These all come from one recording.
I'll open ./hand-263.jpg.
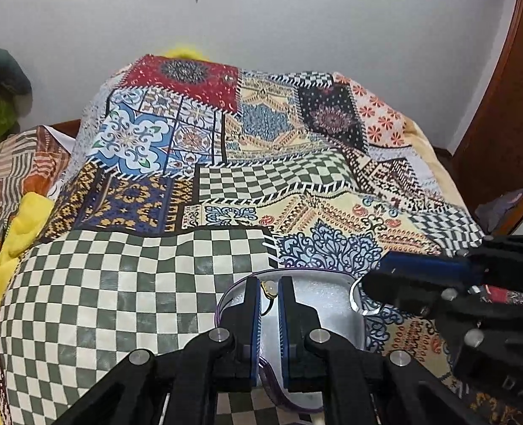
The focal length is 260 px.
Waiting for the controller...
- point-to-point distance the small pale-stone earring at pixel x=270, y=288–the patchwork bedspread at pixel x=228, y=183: 0.178 metres
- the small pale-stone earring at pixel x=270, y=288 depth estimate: 0.172 metres
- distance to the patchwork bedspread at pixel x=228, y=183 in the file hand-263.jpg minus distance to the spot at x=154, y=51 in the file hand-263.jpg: -0.672 metres
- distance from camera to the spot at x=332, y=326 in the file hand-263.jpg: 0.155 metres
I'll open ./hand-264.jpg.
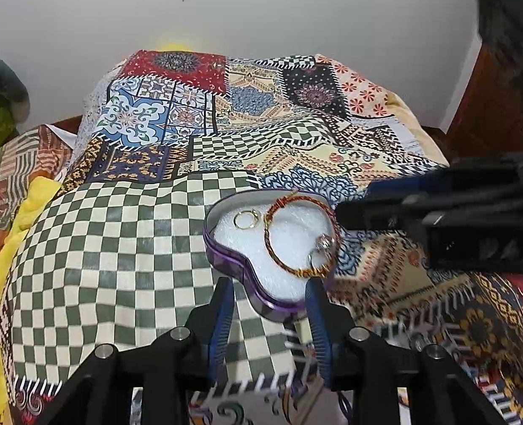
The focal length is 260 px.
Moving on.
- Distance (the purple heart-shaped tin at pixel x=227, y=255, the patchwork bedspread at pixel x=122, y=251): 0.087 metres
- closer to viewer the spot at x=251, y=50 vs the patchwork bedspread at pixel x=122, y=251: the patchwork bedspread at pixel x=122, y=251
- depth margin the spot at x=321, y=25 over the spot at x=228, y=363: 0.958 metres
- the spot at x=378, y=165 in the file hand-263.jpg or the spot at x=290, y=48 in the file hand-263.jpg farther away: the spot at x=290, y=48 in the file hand-263.jpg
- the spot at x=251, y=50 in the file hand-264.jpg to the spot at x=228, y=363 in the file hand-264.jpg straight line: 1.384 metres
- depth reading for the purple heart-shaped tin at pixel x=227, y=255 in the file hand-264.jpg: 0.172 metres
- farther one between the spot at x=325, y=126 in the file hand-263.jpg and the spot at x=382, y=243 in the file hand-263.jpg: the spot at x=325, y=126 in the file hand-263.jpg
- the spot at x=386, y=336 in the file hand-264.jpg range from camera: 0.134 metres
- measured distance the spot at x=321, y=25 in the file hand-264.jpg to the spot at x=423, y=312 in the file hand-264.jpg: 1.455 metres
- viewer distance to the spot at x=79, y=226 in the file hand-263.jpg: 0.194 metres
